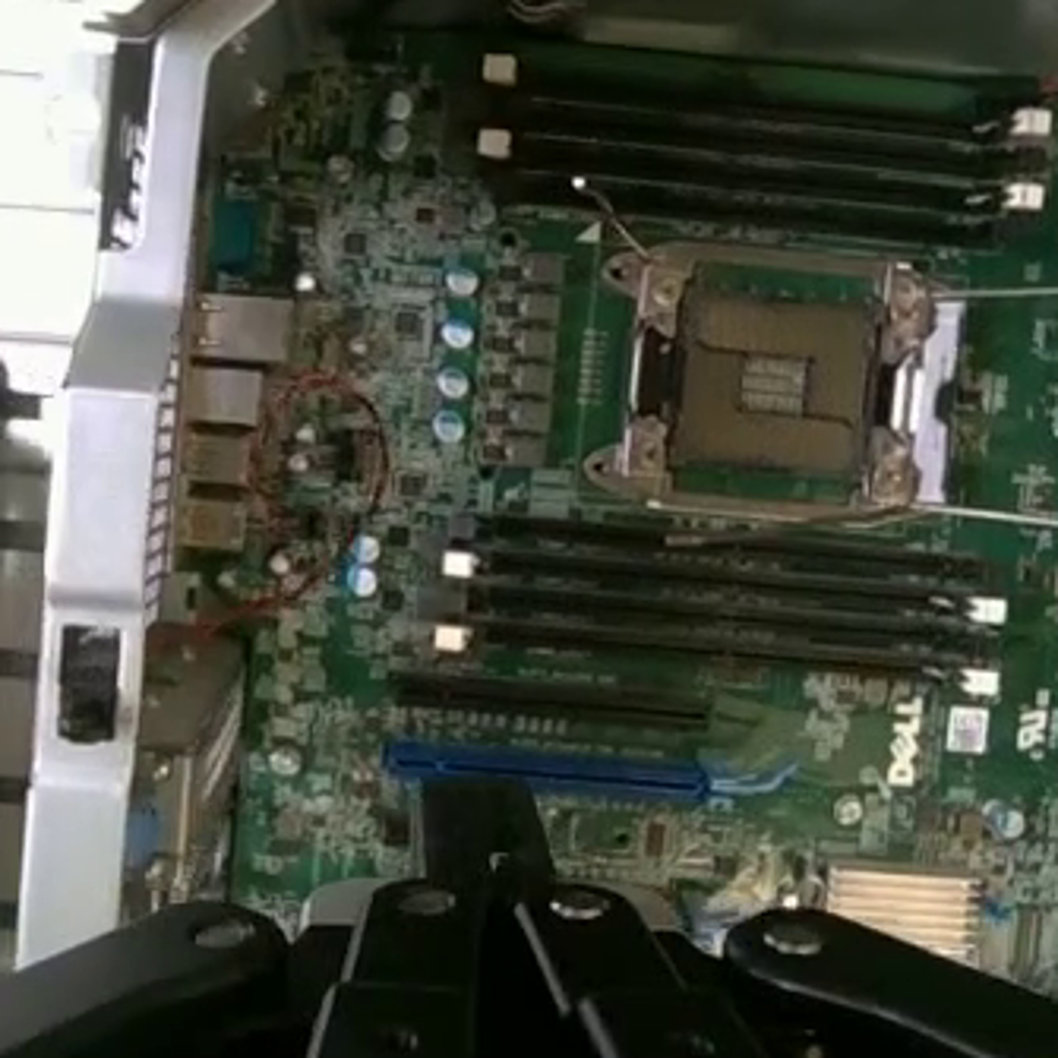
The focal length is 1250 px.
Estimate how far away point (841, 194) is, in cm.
35.7
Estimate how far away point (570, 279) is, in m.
0.36
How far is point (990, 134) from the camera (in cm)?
35.2
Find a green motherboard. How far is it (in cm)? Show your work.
Position in the image: (683, 481)
Endpoints: (666, 894), (757, 65)
Size in the image = √((757 − 666)² + (894 − 65)²) = 834 px
Real size ≈ 24.4 cm
Distance from the camera = focal length × real size / size in the image = 1250 × 24.4 / 834 = 36.6 cm
